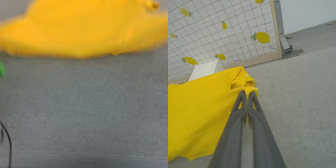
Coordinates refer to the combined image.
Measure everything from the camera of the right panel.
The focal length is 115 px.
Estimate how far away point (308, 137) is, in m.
0.177
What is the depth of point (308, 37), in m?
0.863
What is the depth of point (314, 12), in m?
0.784
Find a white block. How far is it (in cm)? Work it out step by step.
Location: (205, 68)
Edges: (191, 73), (221, 64)
Apparent size = sqrt((221 - 191)^2 + (73 - 64)^2) = 31 px
Physical size: about 24.6 cm
Distance from the camera = focal length * physical size / apparent size = 115 * 24.6 / 31 = 91.3 cm
